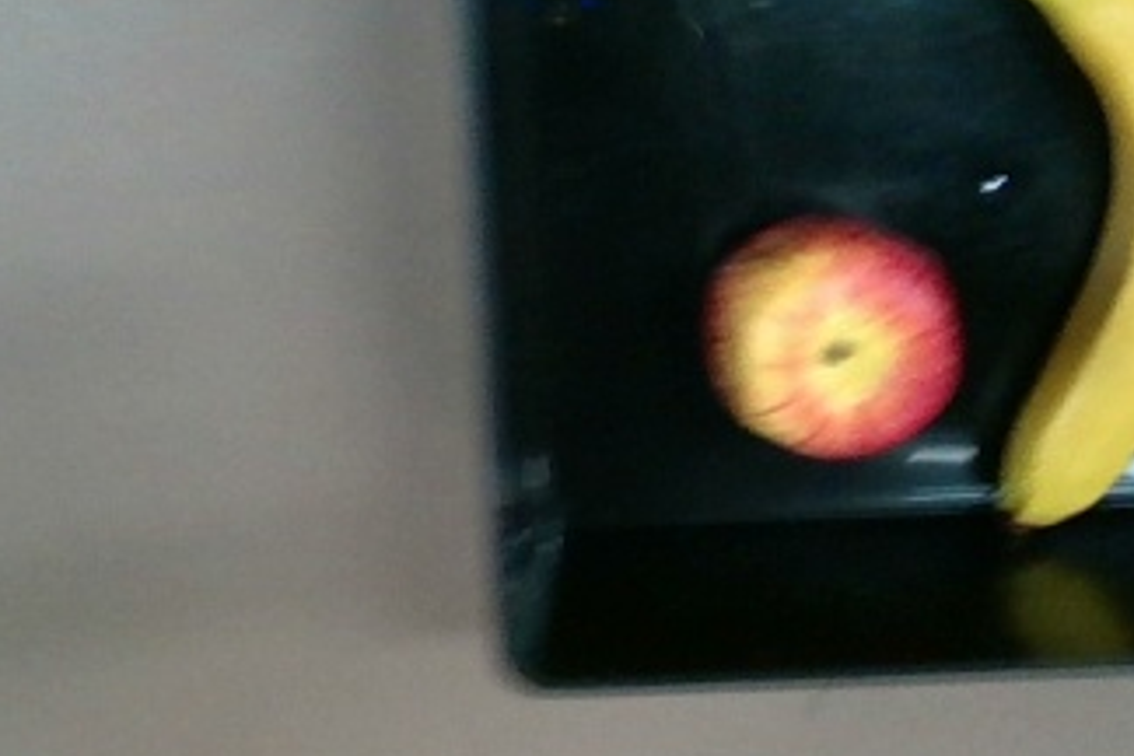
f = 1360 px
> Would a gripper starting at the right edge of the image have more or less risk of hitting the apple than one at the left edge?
more
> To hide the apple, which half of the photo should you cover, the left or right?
right
